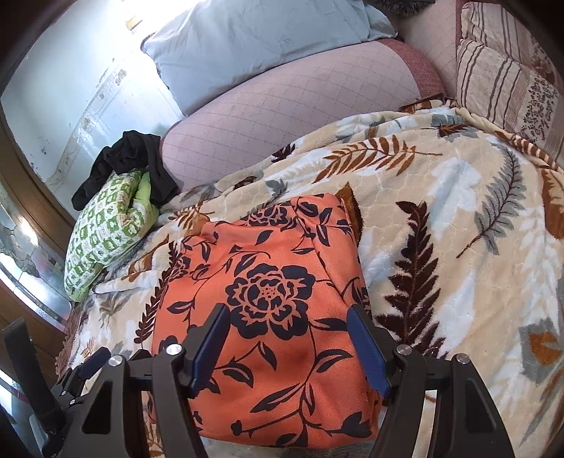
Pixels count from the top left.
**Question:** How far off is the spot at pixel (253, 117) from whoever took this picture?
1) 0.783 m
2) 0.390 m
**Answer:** 2) 0.390 m

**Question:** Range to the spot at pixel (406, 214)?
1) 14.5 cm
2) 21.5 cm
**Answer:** 2) 21.5 cm

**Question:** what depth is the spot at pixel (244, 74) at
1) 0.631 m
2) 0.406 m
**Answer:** 2) 0.406 m

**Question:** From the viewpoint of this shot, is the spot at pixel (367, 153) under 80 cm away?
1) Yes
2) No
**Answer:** 1) Yes

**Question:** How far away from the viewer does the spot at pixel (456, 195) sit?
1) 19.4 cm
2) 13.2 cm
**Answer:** 1) 19.4 cm

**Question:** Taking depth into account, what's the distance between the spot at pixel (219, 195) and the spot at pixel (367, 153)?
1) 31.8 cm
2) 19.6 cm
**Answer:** 1) 31.8 cm

